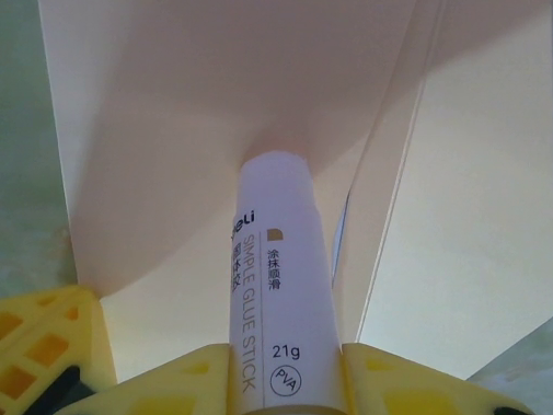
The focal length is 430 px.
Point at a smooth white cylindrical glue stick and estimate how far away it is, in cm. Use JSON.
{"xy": [286, 404], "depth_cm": 7.4}
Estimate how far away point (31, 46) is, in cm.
11.8
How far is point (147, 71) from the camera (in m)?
0.123
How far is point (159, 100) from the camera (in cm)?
12.7
